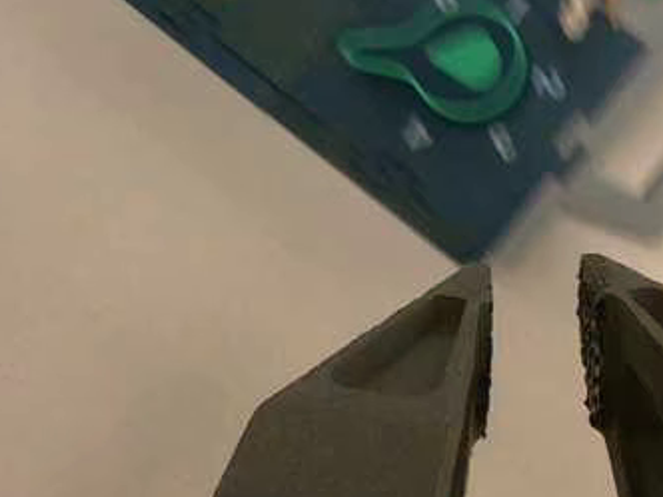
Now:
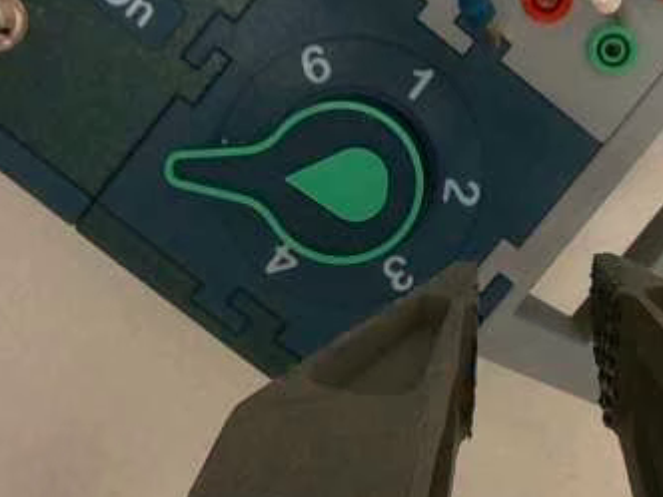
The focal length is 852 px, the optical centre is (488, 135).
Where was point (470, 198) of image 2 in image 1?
[556, 92]
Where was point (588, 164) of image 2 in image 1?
[641, 67]
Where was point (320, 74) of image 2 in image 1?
[447, 2]
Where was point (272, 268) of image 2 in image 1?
[412, 143]
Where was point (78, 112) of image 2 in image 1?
[279, 35]
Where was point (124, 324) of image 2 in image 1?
[277, 256]
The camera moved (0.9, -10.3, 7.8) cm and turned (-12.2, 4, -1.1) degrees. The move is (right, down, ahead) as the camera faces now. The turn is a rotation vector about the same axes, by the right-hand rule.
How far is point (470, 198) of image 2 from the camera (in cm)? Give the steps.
Same point in image 1: (556, 92)
Lens distortion: small
Corrected for the turn = (556, 92) rotated by (12.2, -4, 1.1) degrees = (500, -94)
Parallax in y = -94 − 198 = -292 px
Pixels from centre = -94 − 135 = -229 px
Depth = (focal length × move down − pixels from centre × move ahead) / parallax = (852 × (-10.3) − (-229) × 7.8) / (-292) = (-8775.6 − (-1786.2)) / (-292) = -6989.4 / (-292) = 23.9 cm
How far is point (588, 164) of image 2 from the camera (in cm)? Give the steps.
Same point in image 1: (641, 67)
Lens distortion: small
Corrected for the turn = (641, 67) rotated by (12.2, -4, 1.1) degrees = (588, -117)
Parallax in y = -117 − 164 = -281 px
Pixels from centre = -117 − 135 = -252 px
Depth = (focal length × move down − pixels from centre × move ahead) / parallax = (852 × (-10.3) − (-252) × 7.8) / (-281) = (-8775.6 − (-1965.6)) / (-281) = -6810 / (-281) = 24.2 cm
